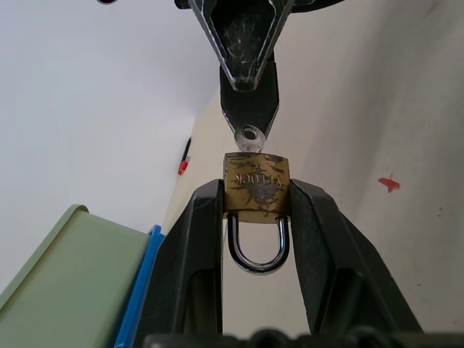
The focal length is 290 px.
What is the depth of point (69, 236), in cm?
43.8
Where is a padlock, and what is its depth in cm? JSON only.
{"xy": [257, 177], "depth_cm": 9.5}
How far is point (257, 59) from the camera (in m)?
0.083
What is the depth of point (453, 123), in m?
0.144
